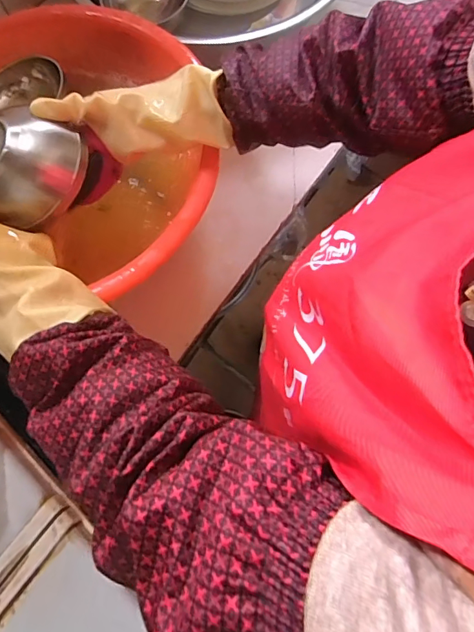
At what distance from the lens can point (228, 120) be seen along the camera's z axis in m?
0.40

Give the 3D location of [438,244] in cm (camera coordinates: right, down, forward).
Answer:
(10.2, -4.4, 24.6)

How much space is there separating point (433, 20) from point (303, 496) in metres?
0.30

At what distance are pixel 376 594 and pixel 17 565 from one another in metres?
0.36

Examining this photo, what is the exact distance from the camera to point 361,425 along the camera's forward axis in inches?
9.89

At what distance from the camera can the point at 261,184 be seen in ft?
1.99

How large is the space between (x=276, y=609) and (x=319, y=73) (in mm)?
360

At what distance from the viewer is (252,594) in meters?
0.24

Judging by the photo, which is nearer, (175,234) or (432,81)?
(432,81)

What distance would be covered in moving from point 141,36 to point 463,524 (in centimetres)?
56.6

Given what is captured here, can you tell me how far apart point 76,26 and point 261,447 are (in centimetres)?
56.0

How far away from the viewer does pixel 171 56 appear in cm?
50.3

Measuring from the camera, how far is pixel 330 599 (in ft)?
0.71

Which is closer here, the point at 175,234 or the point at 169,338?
the point at 175,234

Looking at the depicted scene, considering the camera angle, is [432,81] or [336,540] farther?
[432,81]

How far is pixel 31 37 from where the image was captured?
1.641ft

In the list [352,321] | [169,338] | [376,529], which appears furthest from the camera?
[169,338]

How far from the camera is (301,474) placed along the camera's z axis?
25.9cm

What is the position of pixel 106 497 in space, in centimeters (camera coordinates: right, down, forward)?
(-8.0, 9.6, 28.9)

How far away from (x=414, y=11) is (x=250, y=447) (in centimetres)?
30.7

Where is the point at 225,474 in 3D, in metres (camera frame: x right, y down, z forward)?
(-0.011, 0.075, 0.273)

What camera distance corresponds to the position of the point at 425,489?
214mm

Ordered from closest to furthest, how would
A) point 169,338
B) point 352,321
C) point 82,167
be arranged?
point 352,321 → point 82,167 → point 169,338
